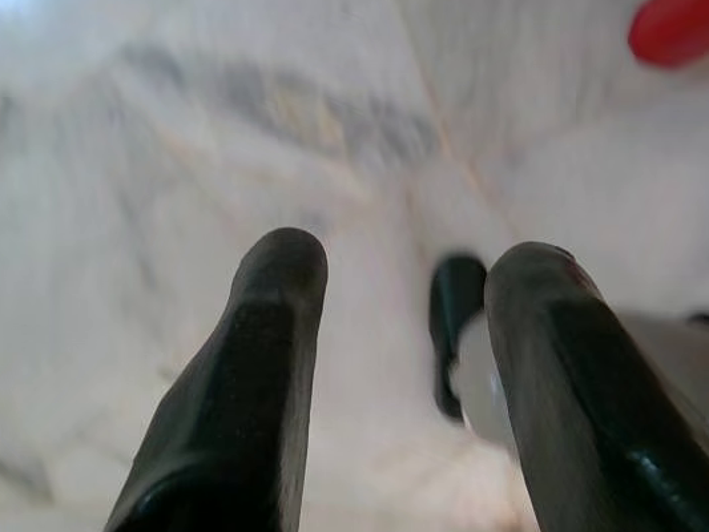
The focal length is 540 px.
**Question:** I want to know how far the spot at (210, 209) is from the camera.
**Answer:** Approximately 25.3 inches.

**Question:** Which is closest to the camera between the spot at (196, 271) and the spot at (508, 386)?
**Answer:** The spot at (508, 386) is closer to the camera.

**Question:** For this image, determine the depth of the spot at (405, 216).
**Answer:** 24.7 inches or so.

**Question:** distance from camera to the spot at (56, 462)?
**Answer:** The spot at (56, 462) sits about 26.7 inches away.

